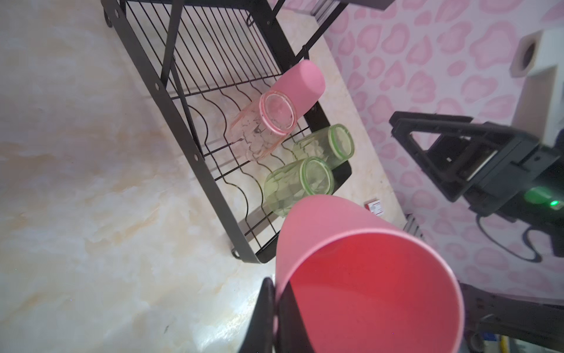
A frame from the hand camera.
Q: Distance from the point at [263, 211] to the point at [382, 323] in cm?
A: 25.4 cm
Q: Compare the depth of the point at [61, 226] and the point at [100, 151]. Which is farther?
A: the point at [100, 151]
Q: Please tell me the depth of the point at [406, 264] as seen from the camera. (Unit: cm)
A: 10.7 cm
